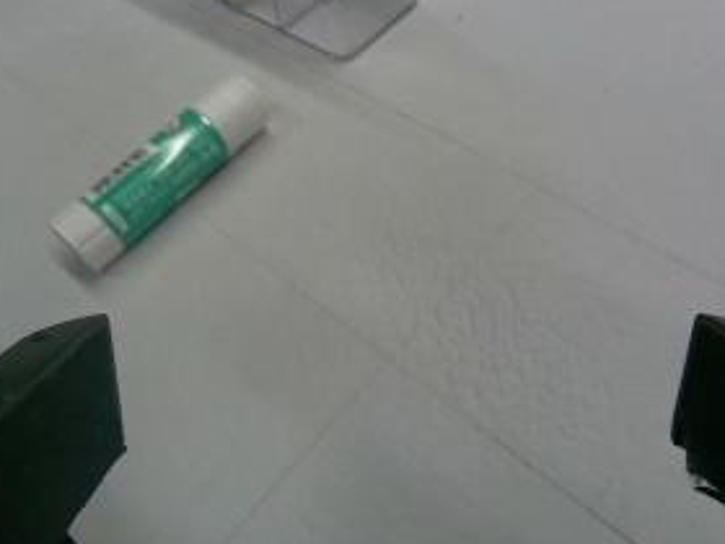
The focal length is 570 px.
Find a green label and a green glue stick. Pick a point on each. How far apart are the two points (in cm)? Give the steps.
Green label: at (159, 174), depth: about 21.4 cm
Green glue stick: at (102, 224), depth: about 20.5 cm
Offset across the image: about 2.7 cm
Depth offset = 21.4 - 20.5 = 0.9 cm
Total distance = sqrt(offset across the image^2 + depth offset^2) = sqrt(2.7^2 + 0.9^2) = 2.8 cm
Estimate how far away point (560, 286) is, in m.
0.198
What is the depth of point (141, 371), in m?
0.200
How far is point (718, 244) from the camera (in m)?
0.199
